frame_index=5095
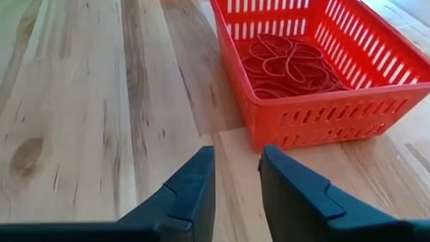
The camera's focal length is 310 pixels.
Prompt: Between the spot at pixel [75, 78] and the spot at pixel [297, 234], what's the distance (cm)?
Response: 23

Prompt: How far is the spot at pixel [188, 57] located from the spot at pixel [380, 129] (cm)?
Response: 16

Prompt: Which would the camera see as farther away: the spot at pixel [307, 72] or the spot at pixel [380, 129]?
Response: spot at pixel [307, 72]

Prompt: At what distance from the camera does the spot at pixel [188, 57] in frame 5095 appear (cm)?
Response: 27

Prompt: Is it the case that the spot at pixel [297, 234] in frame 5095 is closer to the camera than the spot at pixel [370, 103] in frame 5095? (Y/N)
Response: Y.

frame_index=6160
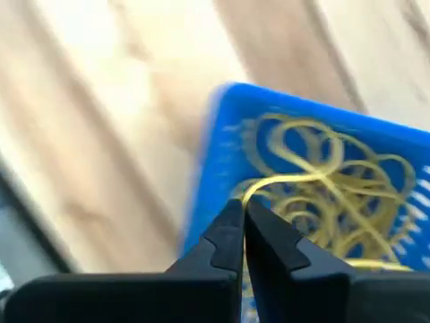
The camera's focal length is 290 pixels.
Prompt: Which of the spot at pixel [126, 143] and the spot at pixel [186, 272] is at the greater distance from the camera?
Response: spot at pixel [126, 143]

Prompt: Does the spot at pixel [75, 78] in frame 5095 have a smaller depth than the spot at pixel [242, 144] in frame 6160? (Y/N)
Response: N.

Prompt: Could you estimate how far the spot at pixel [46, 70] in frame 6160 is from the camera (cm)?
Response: 18

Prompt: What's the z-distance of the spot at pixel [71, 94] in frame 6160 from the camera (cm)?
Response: 18

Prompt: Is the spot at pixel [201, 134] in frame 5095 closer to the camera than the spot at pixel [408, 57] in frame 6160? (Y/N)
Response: N.

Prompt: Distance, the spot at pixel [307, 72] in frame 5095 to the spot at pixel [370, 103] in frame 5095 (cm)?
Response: 8

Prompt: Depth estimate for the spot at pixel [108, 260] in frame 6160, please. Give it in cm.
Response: 21

